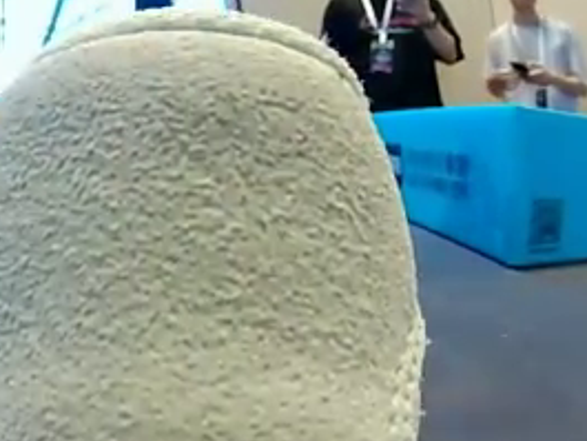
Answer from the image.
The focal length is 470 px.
In camera coordinates, point column 435, row 187 has a depth of 51 cm.
In camera coordinates, point column 114, row 291 has a depth of 5 cm.
In camera coordinates, the shoe seen at column 184, row 346 has a depth of 5 cm.
